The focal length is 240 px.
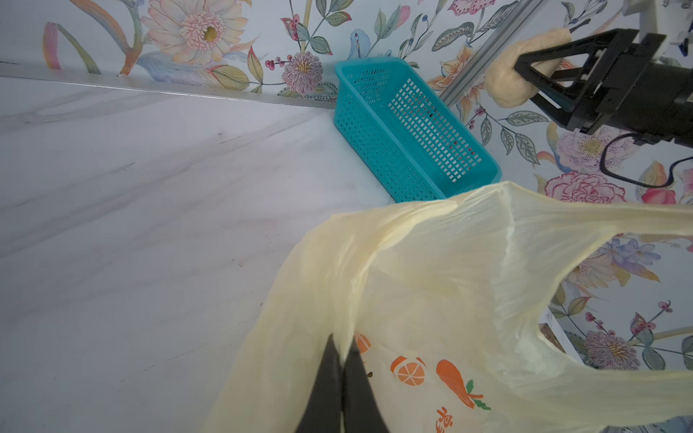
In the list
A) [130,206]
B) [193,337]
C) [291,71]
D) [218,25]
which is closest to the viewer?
[193,337]

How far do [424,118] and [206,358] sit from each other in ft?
1.961

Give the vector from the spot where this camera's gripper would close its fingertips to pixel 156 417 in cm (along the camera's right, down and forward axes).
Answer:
(-16.4, 11.9, 11.7)

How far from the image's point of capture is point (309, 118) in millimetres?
486

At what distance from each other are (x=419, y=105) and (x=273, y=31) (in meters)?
0.354

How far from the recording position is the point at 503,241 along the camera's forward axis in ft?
0.450

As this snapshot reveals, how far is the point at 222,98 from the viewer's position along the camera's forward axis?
1.354 ft

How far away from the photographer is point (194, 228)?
0.975ft

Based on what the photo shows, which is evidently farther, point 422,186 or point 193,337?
point 422,186

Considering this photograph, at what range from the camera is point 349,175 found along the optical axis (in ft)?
1.520

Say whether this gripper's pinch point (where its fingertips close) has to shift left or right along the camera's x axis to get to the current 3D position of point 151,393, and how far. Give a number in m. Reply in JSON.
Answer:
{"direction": "left", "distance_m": 0.172}

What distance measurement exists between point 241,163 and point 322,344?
33.9 cm

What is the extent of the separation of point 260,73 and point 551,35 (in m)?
0.432

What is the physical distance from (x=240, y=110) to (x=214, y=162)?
0.116 meters

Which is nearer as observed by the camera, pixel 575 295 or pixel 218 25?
pixel 218 25

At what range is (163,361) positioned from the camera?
0.757 ft

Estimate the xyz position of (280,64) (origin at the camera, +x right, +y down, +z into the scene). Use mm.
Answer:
(-118, -261, 461)

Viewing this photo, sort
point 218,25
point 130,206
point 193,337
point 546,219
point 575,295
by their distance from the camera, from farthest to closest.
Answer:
point 575,295, point 218,25, point 130,206, point 193,337, point 546,219

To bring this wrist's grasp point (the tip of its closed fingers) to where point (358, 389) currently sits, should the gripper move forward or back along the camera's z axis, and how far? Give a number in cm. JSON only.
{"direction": "back", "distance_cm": 2.8}

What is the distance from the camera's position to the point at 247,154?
381 mm

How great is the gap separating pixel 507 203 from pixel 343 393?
0.121m

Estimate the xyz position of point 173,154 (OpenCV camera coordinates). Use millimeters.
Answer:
(-230, -72, 328)

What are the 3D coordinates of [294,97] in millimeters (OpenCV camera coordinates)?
(-104, -227, 520)

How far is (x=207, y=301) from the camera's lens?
0.269m

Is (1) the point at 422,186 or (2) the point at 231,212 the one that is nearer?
(2) the point at 231,212

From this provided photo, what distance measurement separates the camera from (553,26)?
54.4 centimetres

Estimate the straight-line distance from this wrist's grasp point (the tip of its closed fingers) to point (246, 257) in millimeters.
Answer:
246
